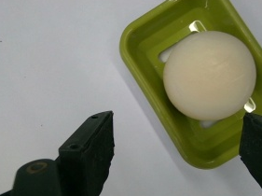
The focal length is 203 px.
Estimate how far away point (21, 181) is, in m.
0.059
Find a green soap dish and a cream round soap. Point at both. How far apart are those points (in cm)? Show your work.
Green soap dish: pixel (146, 39), depth ≈ 17.4 cm
Cream round soap: pixel (209, 74), depth ≈ 13.8 cm
Gap across the image ≈ 5.7 cm
Depth gap = 17.4 - 13.8 = 3.6 cm
Straight-line distance = √(gap across the image² + depth gap²) = √(5.7² + 3.6²) = 6.7 cm
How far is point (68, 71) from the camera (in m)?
0.197
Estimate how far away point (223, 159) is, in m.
0.148
